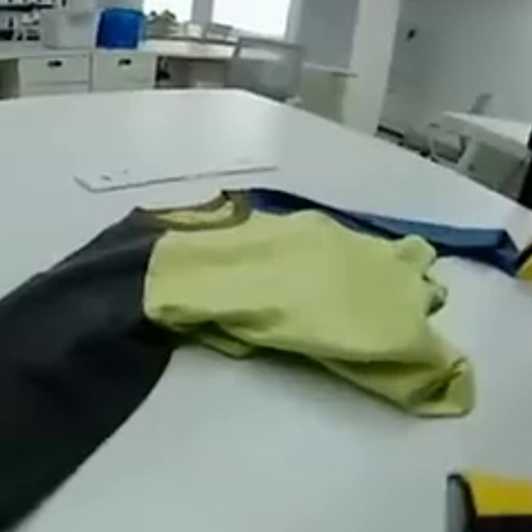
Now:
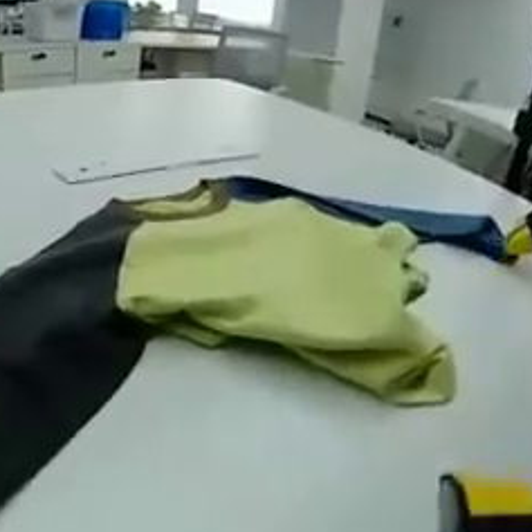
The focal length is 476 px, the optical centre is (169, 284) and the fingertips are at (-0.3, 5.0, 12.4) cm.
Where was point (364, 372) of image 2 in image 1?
[387, 384]
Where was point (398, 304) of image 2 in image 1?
[420, 316]
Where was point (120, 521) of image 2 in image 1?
[148, 529]
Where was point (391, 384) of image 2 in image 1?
[414, 396]
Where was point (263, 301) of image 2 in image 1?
[289, 314]
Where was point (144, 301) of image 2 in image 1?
[172, 311]
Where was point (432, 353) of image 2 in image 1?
[452, 366]
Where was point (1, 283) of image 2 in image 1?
[27, 289]
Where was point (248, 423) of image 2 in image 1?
[274, 433]
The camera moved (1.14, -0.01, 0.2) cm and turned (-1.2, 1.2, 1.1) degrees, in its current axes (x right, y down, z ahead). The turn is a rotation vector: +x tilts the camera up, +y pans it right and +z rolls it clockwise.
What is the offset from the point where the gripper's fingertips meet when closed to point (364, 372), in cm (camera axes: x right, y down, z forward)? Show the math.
Same point in image 1: (387, 384)
Lens distortion: too large to triangulate
Depth by eye ≈ 27.2 cm
Right of the camera ≈ 12.1 cm
Down from the camera ≈ 5.4 cm
From the fingertips = (right, down, depth) − fingertips = (12.1, 5.4, 27.2) − (-0.3, 5.0, 12.4) = (12.4, 0.4, 14.8) cm
If I closed now, would that point be between the fingertips? no
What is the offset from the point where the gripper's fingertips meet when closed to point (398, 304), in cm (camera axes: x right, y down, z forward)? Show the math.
Same point in image 1: (420, 316)
Lens distortion: too large to triangulate
Depth by eye ≈ 28.0 cm
Right of the camera ≈ 14.7 cm
Down from the camera ≈ 1.3 cm
From the fingertips = (right, down, depth) − fingertips = (14.7, 1.3, 28.0) − (-0.3, 5.0, 12.4) = (15.0, -3.7, 15.6) cm
If I closed now, would that point be between the fingertips? no
